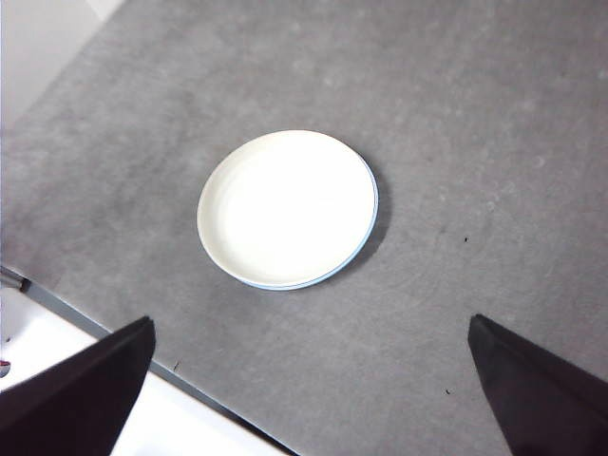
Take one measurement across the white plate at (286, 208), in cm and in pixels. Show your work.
Real size ≈ 19.9 cm
Edge pixels: (225, 272), (350, 147)
Size in pixels = √((350 - 225)² + (272 - 147)²) = 177 px
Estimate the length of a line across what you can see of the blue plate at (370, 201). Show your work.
Real size ≈ 19.9 cm
Edge pixels: (225, 272), (350, 147)
Size in pixels = √((350 - 225)² + (272 - 147)²) = 177 px
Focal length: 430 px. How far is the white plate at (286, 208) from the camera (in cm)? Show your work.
Distance = focal length × real size / size in pixels = 430 × 19.9 / 177 = 48.3 cm
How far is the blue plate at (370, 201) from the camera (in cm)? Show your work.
Distance = focal length × real size / size in pixels = 430 × 19.9 / 177 = 48.3 cm
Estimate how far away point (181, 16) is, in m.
0.755
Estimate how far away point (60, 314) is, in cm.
52.8
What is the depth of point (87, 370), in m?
0.092
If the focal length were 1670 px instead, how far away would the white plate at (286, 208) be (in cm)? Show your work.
Distance = focal length × real size / size in pixels = 1670 × 19.9 / 177 = 187.8 cm
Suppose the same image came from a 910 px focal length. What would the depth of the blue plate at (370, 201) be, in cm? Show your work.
Distance = focal length × real size / size in pixels = 910 × 19.9 / 177 = 102.3 cm
